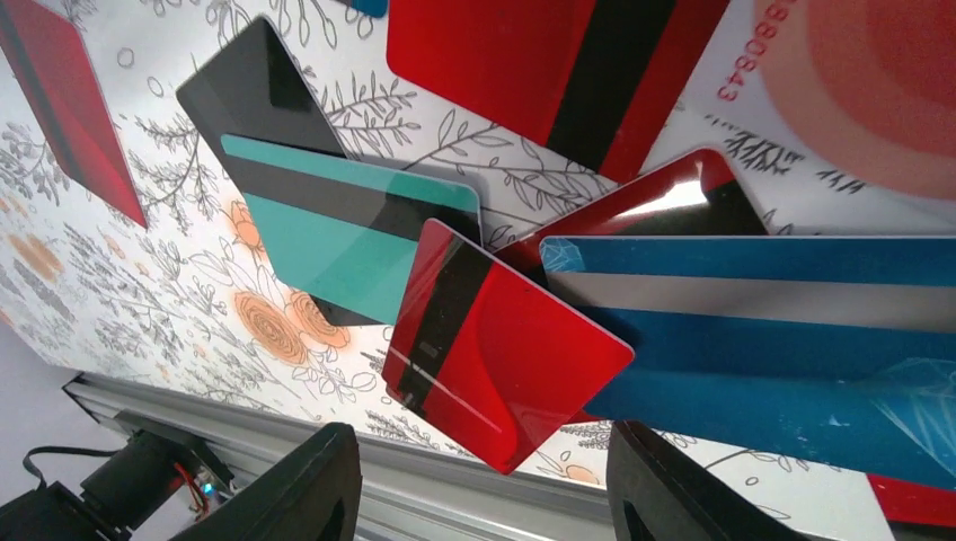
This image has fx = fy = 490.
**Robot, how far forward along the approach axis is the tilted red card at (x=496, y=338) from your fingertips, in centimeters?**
3.3 cm

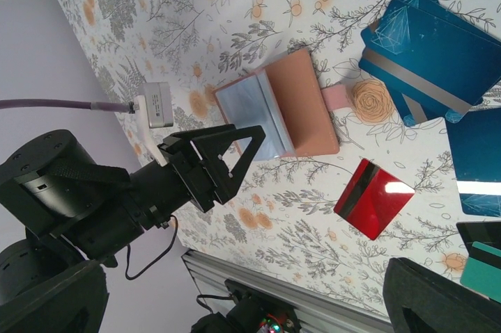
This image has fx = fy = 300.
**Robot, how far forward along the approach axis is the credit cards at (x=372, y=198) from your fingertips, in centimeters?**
18.7 cm

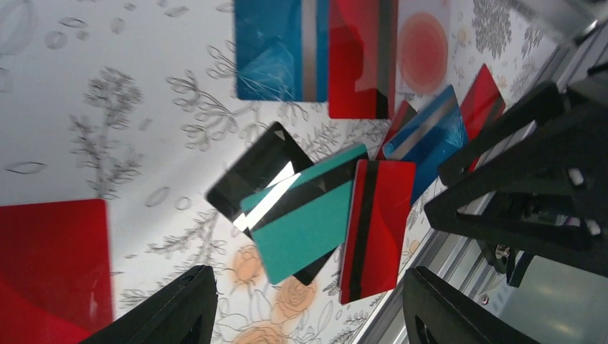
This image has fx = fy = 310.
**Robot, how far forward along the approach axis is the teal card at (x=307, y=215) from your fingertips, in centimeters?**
7.9 cm

